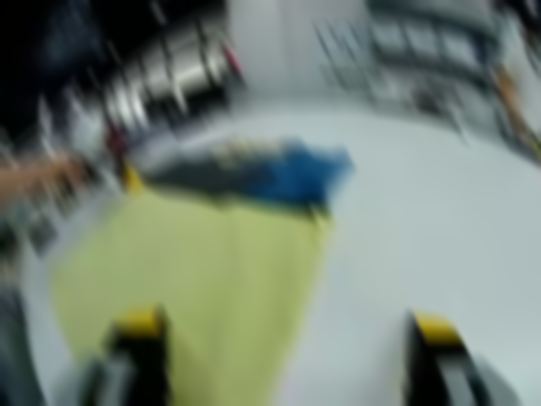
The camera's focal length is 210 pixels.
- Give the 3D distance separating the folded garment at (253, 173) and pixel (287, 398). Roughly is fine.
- 26 cm
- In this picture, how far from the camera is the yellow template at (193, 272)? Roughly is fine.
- 16 cm
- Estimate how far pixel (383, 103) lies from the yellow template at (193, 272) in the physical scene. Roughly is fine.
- 199 cm
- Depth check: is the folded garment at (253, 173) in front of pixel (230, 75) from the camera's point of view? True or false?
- true
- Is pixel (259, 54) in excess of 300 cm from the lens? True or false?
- false
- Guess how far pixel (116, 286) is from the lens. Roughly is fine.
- 15 cm
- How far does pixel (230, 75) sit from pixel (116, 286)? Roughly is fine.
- 268 cm
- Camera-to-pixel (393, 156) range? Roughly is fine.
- 31 cm
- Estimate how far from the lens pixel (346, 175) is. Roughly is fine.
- 27 cm
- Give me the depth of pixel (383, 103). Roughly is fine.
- 153 cm
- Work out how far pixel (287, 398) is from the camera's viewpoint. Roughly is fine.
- 7 cm
